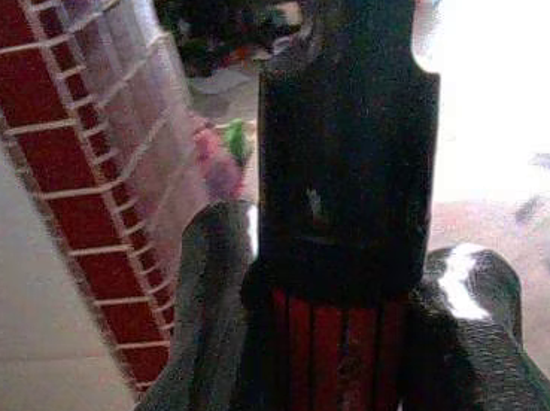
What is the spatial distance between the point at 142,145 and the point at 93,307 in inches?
5.39

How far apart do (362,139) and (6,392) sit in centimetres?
63.1

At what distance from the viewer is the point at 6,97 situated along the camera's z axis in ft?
1.301

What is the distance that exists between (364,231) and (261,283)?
1.8cm

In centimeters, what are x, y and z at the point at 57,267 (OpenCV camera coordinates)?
(-17.0, 4.9, 47.7)

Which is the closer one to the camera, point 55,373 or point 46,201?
point 46,201

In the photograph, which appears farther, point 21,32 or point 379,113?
point 21,32

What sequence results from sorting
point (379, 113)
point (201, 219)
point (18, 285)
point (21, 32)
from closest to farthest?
point (379, 113) < point (201, 219) < point (21, 32) < point (18, 285)

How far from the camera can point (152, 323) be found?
1.600ft

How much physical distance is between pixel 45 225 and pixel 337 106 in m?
0.422

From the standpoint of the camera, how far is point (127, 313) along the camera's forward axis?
486mm

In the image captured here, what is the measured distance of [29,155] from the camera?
418mm

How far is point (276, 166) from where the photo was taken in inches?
2.84

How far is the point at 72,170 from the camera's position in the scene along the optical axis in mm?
418

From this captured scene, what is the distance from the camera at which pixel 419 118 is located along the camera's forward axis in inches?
2.76

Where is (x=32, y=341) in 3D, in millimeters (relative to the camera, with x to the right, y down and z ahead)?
(-218, 123, 542)

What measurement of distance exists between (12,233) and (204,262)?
1.381 ft

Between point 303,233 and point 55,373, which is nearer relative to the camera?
point 303,233

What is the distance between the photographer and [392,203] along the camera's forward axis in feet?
0.229

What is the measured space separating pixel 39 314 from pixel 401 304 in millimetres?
497

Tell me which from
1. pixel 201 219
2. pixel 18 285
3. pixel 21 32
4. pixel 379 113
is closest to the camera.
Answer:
pixel 379 113

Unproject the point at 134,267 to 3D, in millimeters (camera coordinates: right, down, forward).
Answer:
(-106, 47, 459)

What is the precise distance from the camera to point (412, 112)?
0.069m
